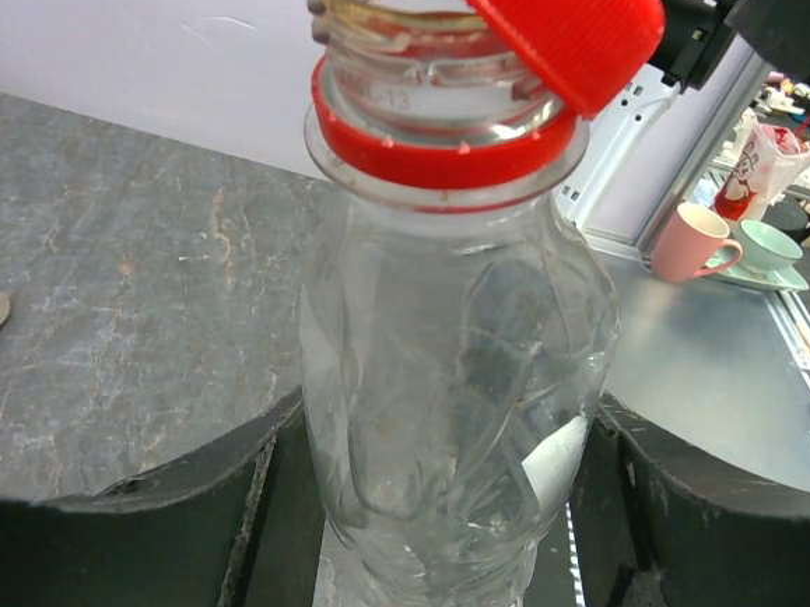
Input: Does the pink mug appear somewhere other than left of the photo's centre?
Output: yes
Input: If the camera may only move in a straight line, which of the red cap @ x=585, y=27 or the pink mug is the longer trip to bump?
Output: the pink mug
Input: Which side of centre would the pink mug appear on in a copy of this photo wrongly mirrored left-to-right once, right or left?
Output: left
